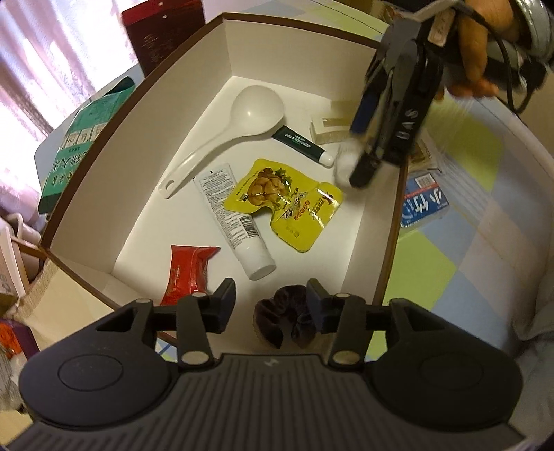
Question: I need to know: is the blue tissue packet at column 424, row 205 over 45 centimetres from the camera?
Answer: no

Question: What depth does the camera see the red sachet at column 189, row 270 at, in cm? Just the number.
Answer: 23.1

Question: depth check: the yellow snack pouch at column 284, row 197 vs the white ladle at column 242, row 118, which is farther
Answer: white ladle

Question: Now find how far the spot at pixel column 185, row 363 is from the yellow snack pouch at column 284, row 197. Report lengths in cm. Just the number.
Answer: 22.4

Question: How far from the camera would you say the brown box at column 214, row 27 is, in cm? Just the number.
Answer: 26.1

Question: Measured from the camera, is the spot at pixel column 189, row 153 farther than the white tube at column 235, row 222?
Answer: yes

